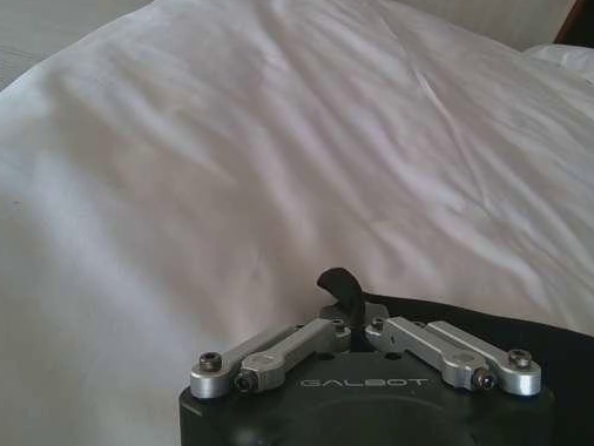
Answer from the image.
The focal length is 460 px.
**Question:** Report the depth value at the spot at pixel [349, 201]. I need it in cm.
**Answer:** 32.1 cm

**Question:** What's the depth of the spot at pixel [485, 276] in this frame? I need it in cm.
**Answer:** 28.8 cm

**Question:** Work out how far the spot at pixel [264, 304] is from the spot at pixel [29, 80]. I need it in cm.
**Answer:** 25.2 cm

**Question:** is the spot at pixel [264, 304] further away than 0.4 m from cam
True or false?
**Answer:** false

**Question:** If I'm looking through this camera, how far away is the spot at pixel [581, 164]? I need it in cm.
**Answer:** 53.2 cm

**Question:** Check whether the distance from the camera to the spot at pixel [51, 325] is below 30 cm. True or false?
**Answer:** true

